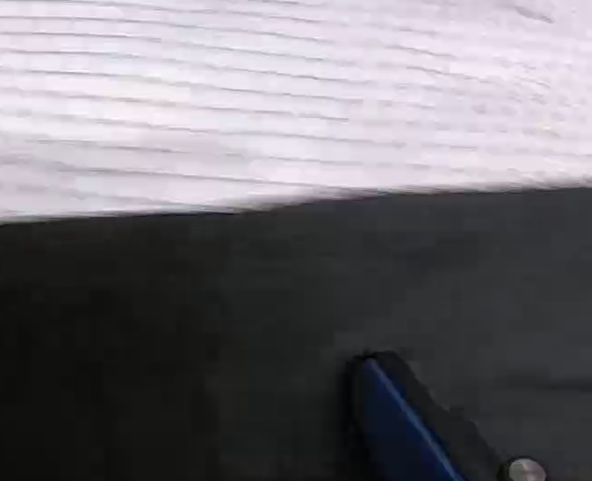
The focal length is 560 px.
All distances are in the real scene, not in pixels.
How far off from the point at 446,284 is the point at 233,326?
0.250ft

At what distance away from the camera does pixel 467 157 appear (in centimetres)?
18.8

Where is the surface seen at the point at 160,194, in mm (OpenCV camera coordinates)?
(-38, -13, 153)

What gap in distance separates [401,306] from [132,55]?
117 millimetres

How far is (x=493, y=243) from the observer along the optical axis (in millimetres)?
200

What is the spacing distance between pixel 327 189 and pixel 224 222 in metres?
0.033

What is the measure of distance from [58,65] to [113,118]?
1.09 inches

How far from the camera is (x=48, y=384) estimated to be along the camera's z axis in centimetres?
13.4

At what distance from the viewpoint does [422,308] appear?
0.586 feet

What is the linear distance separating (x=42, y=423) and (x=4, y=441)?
0.038ft

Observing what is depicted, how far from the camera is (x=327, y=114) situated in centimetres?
17.7

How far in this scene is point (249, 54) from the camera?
177 mm

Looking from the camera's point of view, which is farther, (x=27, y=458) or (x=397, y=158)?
(x=397, y=158)

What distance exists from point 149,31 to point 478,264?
0.139 m

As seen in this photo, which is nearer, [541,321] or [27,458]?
[27,458]

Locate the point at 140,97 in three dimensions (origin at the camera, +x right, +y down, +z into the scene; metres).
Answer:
(-0.047, -0.044, 0.161)

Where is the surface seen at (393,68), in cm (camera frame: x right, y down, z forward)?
(3.7, -5.9, 19.1)

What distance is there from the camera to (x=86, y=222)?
0.506ft

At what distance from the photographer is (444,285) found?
0.185 meters

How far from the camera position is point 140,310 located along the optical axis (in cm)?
15.0
